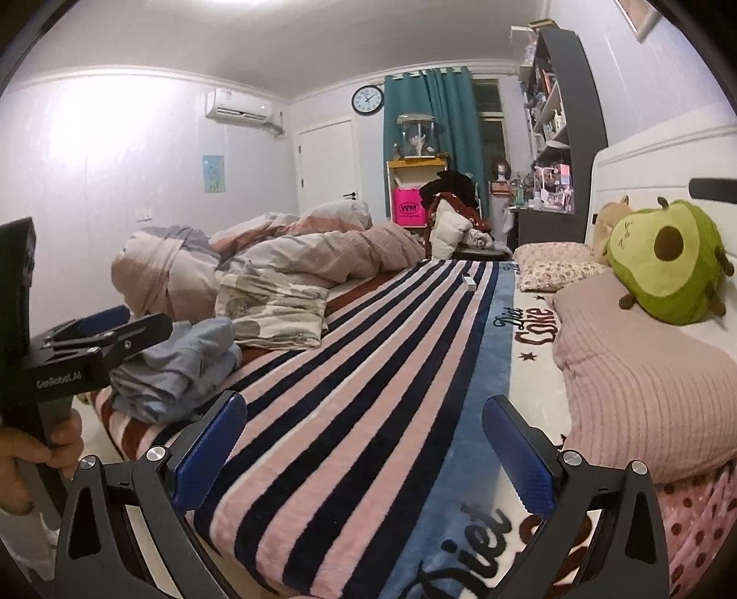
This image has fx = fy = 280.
### Please give distance of the spot at (350,104) from the spot at (479,393).
(A) 368 cm (B) 260 cm (C) 183 cm
(A) 368 cm

### What distance is the spot at (350,111) from the camera at?
(A) 534 cm (B) 156 cm (C) 289 cm (D) 84 cm
(C) 289 cm

### The spot at (350,111) is how far from the spot at (266,96)?
(A) 46 cm (B) 112 cm (C) 72 cm (D) 30 cm
(B) 112 cm

